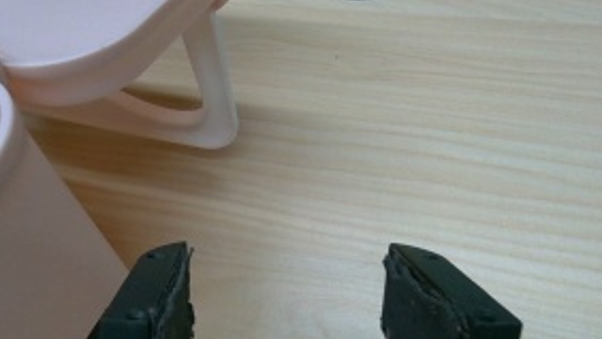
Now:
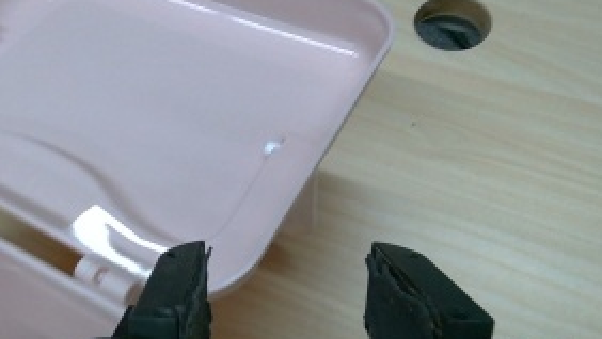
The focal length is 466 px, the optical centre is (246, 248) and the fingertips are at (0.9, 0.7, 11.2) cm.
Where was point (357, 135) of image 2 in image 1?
[282, 73]
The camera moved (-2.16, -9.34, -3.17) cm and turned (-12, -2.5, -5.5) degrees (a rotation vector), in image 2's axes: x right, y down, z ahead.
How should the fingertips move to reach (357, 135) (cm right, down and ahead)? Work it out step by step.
In image 1: (282, 73)
Lens distortion: small
With the camera's turn undone = (282, 73) rotated by (12, 2.5, 5.5) degrees = (331, -45)
Shift in y = -45 - 135 = -180 px
Pixels from centre = -45 - 248 = -293 px
Depth = (focal length * move down - pixels from centre * move ahead) / shift = (466 * (-9.34) - (-293) * (-3.17)) / (-180) = (-4352.44 - 928.81) / (-180) = -5281.25 / (-180) = 29.3 cm
Right of the camera = (x - centre x) * depth / focal length = (357 - 246) * 29.3 / 466 = 7.0 cm
Down from the camera = (y - centre y) * depth / focal length = (135 - 248) * 29.3 / 466 = -7.1 cm
Offset = (right, down, depth) - fingertips = (7.0, -7.1, 29.3) - (0.9, 0.7, 11.2) = (6.1, -7.8, 18.1) cm
Is that point where the fingertips would close? no
